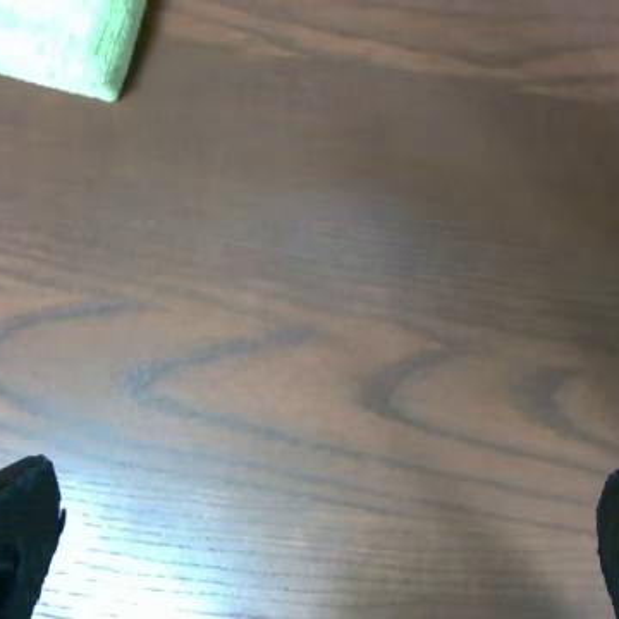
the cloth near (57, 43) sideways distance from gripper ... Left 16.9 cm
TCP to the cloth near (57, 43) along tool axis ... 30.9 cm
